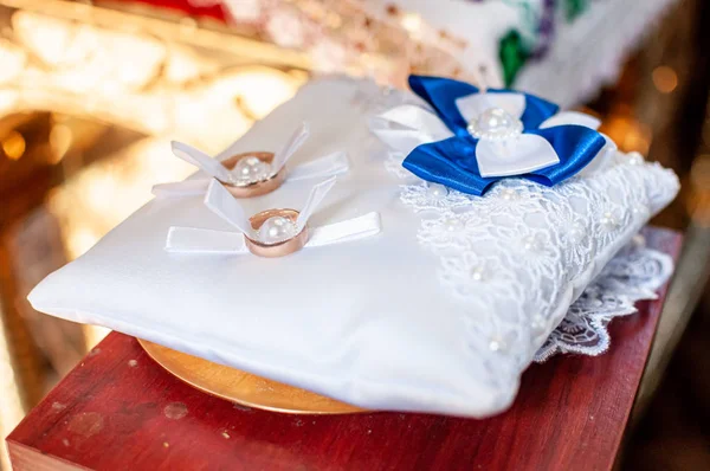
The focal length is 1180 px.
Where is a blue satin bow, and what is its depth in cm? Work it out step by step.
Pixel: (462, 144)
Endpoints: (414, 149), (599, 149)
Size in pixels = 599 − 414 = 185 px
Real size ≈ 6.4 cm
Distance = focal length × real size / size in pixels = 1180 × 6.4 / 185 = 40.8 cm
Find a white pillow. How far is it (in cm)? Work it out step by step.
Pixel: (380, 286)
Endpoints: (30, 296), (669, 201)
Size in pixels = √((669 − 30)² + (296 − 201)²) = 646 px
Real size ≈ 20.3 cm
Distance = focal length × real size / size in pixels = 1180 × 20.3 / 646 = 37.1 cm
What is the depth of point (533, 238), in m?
0.376
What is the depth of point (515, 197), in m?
0.392
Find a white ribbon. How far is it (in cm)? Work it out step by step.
Pixel: (239, 245)
Endpoints: (166, 245), (379, 228)
Size in pixels = √((379 − 166)² + (245 − 228)²) = 214 px
Real size ≈ 7.0 cm
Distance = focal length × real size / size in pixels = 1180 × 7.0 / 214 = 38.6 cm
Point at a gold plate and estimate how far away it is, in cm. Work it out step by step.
Pixel: (243, 384)
Endpoints: (141, 346), (363, 410)
Size in pixels = √((363 − 141)² + (410 − 346)²) = 231 px
Real size ≈ 7.5 cm
Distance = focal length × real size / size in pixels = 1180 × 7.5 / 231 = 38.3 cm
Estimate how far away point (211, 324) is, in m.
0.364
